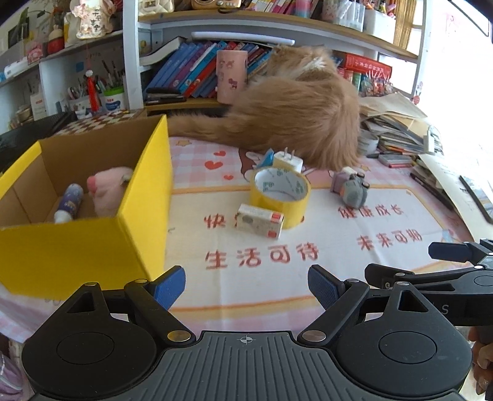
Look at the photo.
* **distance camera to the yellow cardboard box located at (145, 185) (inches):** 7.3
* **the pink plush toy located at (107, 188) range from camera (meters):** 0.226
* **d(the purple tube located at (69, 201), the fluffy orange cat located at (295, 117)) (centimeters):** 39.7
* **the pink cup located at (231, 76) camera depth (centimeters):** 55.0
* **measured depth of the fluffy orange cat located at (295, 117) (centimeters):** 38.1
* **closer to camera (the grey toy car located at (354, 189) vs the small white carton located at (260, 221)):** small white carton
